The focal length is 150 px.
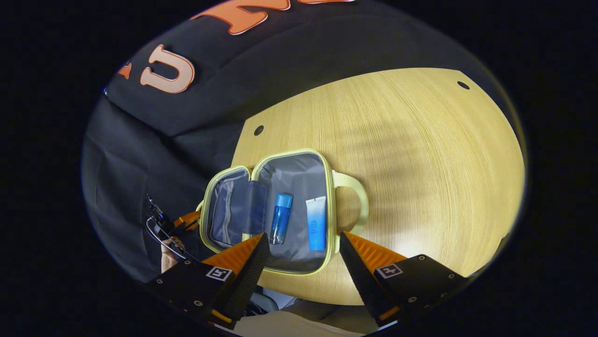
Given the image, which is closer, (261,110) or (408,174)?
(408,174)

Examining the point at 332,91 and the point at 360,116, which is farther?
the point at 332,91

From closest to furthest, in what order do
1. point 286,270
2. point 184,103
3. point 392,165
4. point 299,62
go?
point 286,270 < point 392,165 < point 299,62 < point 184,103

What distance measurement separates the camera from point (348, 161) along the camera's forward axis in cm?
36.2

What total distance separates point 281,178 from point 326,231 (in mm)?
220

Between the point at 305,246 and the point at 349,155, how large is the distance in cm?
27.2

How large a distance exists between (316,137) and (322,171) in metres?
0.147

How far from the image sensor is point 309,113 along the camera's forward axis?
1.596 feet

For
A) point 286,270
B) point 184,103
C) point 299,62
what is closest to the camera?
point 286,270

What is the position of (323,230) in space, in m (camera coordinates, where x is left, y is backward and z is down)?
(-0.049, -0.272, 0.128)

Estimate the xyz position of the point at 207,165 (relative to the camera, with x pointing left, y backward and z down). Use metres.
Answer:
(0.586, -0.824, -0.052)

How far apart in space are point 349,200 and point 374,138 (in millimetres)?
190

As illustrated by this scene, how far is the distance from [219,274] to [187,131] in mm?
855

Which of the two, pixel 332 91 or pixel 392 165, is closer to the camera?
pixel 392 165

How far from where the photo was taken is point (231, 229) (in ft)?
1.364

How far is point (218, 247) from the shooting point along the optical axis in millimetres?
403

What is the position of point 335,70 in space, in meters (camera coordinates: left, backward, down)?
(-0.126, -0.396, -0.405)

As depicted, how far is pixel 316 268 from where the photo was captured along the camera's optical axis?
242mm

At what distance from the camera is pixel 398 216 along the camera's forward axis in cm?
25.3

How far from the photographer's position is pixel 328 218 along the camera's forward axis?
0.837 ft

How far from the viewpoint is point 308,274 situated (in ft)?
0.701

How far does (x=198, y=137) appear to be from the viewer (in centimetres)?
68.7

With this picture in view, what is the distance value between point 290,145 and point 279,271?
407 millimetres
